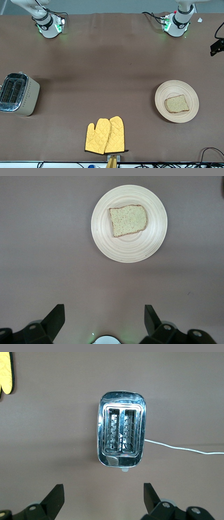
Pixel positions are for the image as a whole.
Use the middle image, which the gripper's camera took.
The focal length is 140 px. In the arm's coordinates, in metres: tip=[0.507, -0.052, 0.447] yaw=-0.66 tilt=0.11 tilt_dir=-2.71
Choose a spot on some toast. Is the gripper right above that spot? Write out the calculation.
Toast: pixel (128, 220)
Going straight down, the gripper lands at: (116, 257)
Gap right in the image ≈ 0.053 m
Gap up in the image ≈ 0.152 m
Image right, in the arm's axes = (cos(yaw), sin(yaw)) = (cos(-0.66), sin(-0.66)) = (0.790, -0.613)
Image up, in the arm's axes = (-sin(yaw), cos(yaw)) = (0.613, 0.790)
Move = gap right · image right + gap up · image up = 0.053 · (0.790, -0.613) + 0.152 · (0.613, 0.790) = (0.135, 0.088) m
Target = tip + move = (0.507, -0.052) + (0.135, 0.088) = (0.642, 0.036) m
Distance to move = √(0.135² + 0.088²) = 0.161 m
Lined up (within 0.02 m)? 0.161 ≥ 0.02, so no
